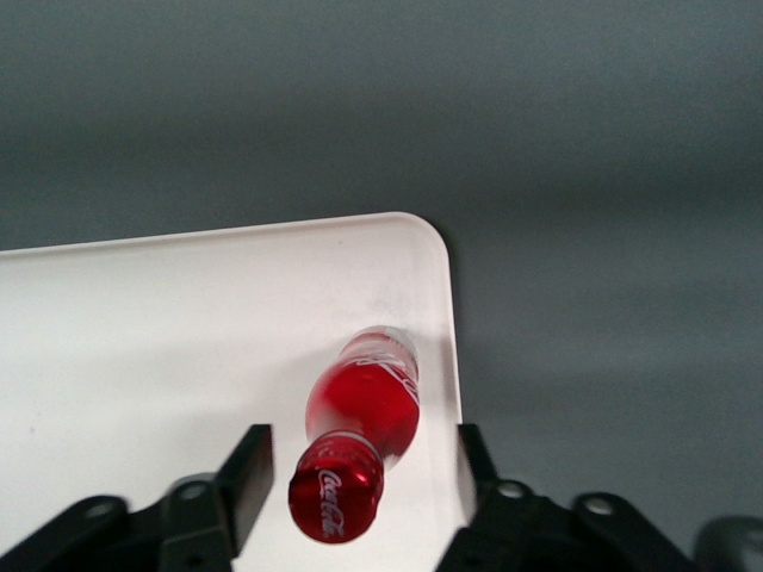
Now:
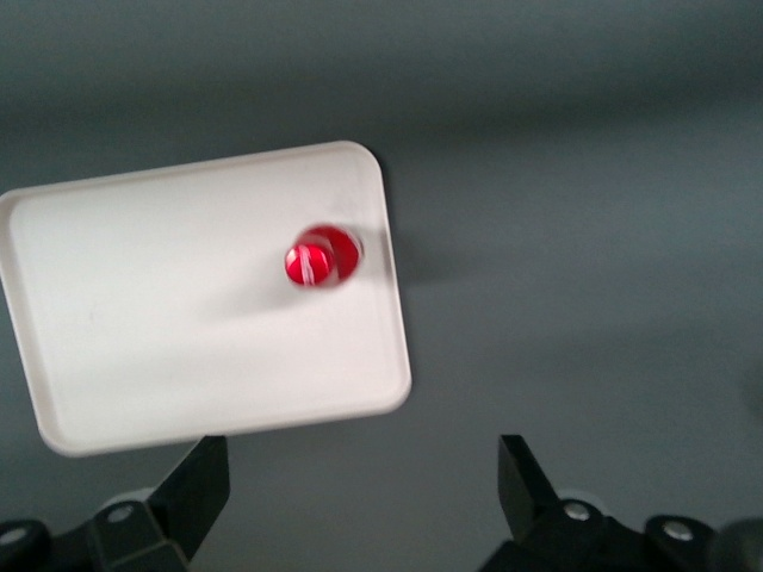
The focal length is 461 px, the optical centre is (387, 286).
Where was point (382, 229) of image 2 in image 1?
[444, 337]
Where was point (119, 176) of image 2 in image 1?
[87, 244]
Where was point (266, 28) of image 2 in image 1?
[299, 52]
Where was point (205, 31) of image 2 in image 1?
[216, 55]
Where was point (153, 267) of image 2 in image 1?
[121, 369]
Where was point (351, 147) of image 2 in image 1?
[406, 219]
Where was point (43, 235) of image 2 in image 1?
out of view
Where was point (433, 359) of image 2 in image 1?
hidden
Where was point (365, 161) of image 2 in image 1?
[425, 239]
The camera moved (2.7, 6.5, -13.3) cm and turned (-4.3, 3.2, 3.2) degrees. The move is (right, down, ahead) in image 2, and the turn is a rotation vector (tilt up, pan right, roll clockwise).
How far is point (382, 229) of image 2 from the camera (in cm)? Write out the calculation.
In image 1: (444, 337)
Lens distortion: small
Without the rotation = (444, 337) rotated by (4.3, -3.2, -3.2) degrees = (420, 300)
Shift in y = 300 - 229 = 71 px
Pixels from centre = 300 - 286 = 14 px
Depth = (focal length × move down - pixels from centre × move ahead) / shift = (461 × 6.5 - 14 × (-13.3)) / 71 = (2996.5 - (-186.2)) / 71 = 3182.7 / 71 = 44.8 cm
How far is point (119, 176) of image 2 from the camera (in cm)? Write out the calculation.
In image 1: (87, 244)
Lens distortion: small
Without the rotation = (87, 244) rotated by (4.3, -3.2, -3.2) degrees = (43, 225)
Shift in x = 43 - 119 = -76 px
Pixels from centre = 43 - 387 = -344 px
Depth = (focal length × move right - pixels from centre × move ahead) / shift = (461 × 2.7 - (-344) × (-13.3)) / (-76) = (1244.7 - 4575.2) / (-76) = -3330.5 / (-76) = 43.8 cm
